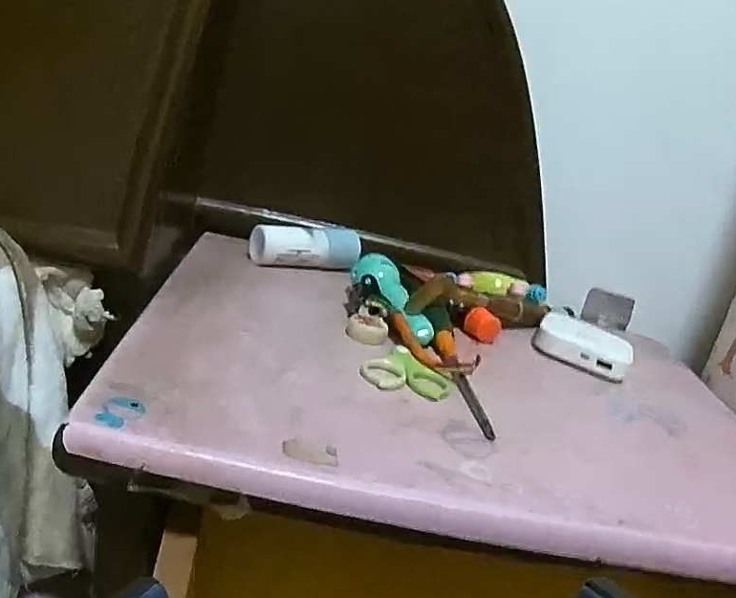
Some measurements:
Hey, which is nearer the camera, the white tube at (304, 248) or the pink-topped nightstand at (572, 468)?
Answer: Should be the pink-topped nightstand.
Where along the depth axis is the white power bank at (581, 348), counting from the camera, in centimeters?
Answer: Estimated at 52.8 centimeters.
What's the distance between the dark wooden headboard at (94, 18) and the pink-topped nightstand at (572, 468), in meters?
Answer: Somewhere around 0.423 meters.
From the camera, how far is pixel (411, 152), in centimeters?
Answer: The depth is 62.1 centimeters.
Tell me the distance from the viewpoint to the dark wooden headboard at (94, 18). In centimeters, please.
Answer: Close to 44.6 centimeters.
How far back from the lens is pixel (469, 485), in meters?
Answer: The camera is 0.322 meters from pixel (469, 485).
